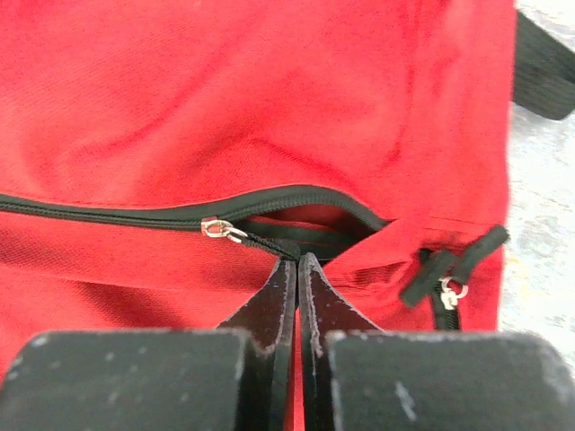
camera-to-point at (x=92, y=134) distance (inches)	5.5
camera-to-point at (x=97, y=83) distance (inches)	5.5
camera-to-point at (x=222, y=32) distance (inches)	5.7
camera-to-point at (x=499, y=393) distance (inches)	1.2
